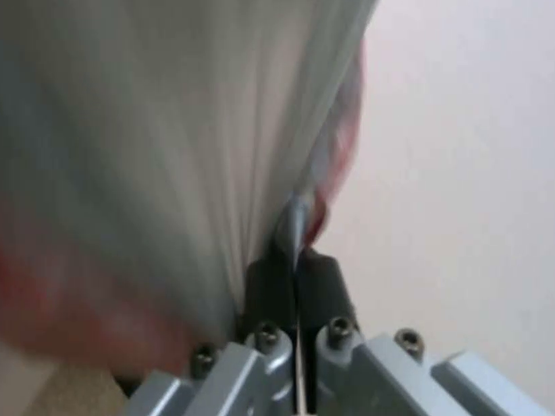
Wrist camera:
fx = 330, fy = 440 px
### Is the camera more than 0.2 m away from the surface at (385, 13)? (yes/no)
Yes

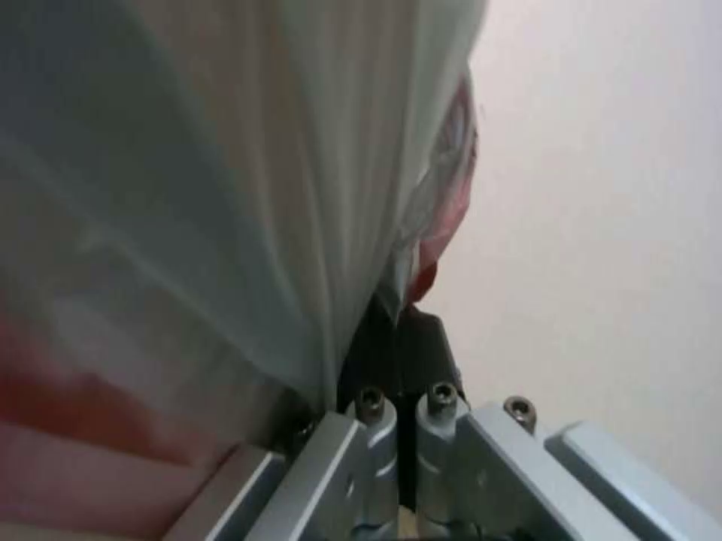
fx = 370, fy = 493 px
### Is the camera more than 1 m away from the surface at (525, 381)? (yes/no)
No

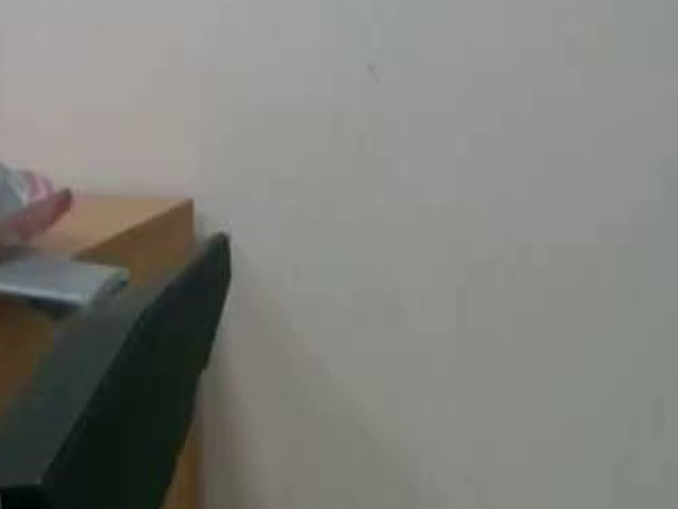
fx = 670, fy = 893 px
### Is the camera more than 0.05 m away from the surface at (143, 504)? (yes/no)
Yes

